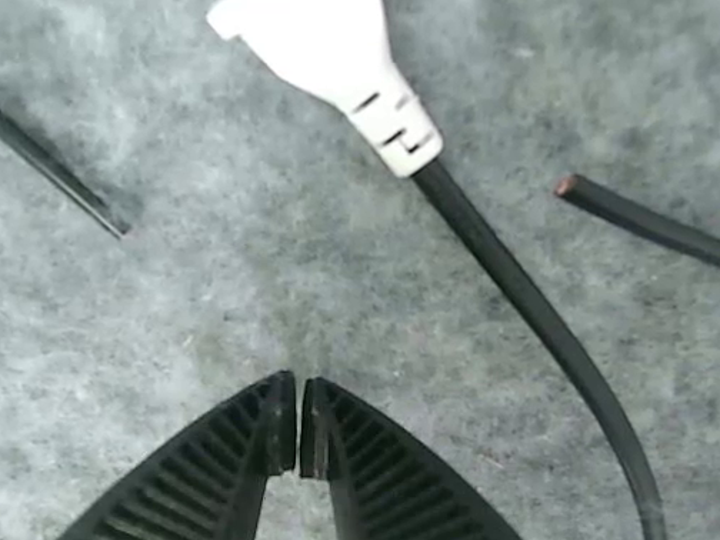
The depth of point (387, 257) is 11.6 cm.
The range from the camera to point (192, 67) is 10.5 cm.
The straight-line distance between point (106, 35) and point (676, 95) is 9.2 cm.
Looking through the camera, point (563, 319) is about 12.0 cm away.
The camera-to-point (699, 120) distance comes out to 10.7 cm.
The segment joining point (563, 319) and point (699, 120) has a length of 4.0 cm.
